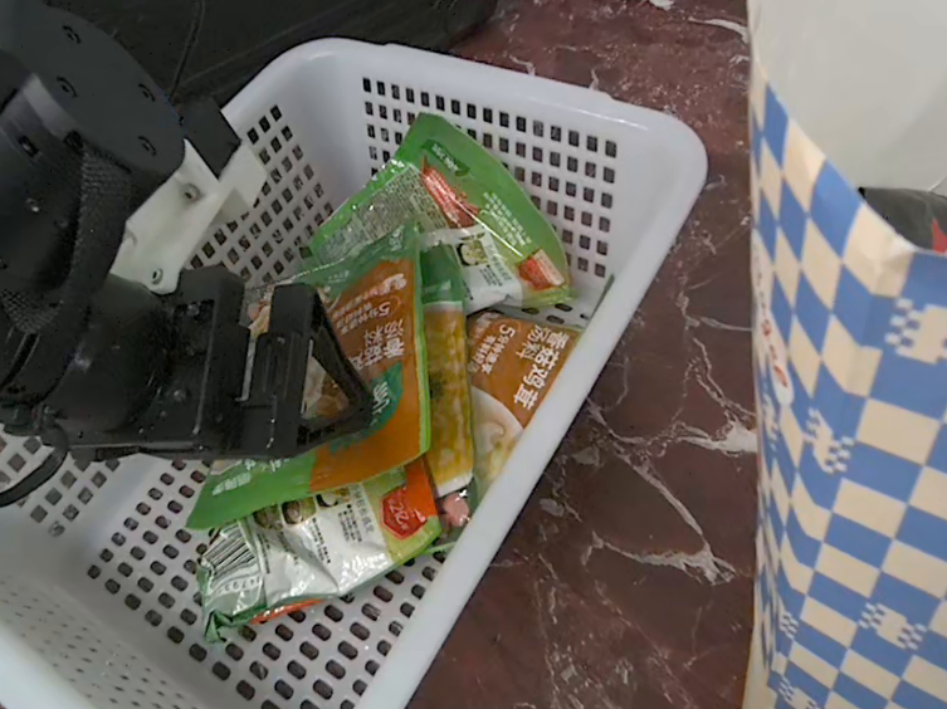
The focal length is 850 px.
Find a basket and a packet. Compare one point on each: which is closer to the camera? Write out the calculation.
Basket: pixel (86, 562), depth ≈ 45.0 cm
Packet: pixel (303, 551), depth ≈ 40.1 cm
Comparison: 40.1 < 45.0
Closer to the camera: packet
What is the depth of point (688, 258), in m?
0.49
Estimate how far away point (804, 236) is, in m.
0.15
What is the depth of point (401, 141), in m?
0.51
